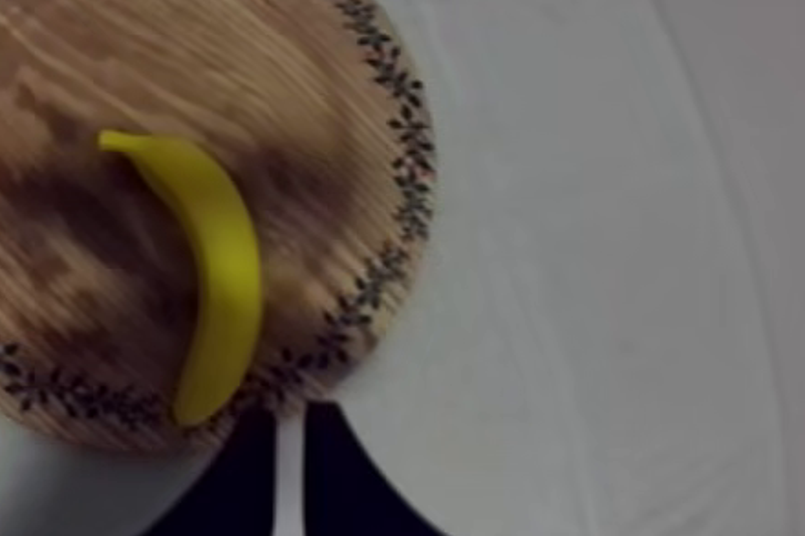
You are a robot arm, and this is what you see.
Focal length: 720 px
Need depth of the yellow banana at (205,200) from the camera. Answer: about 325mm
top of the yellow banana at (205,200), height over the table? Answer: about 34mm
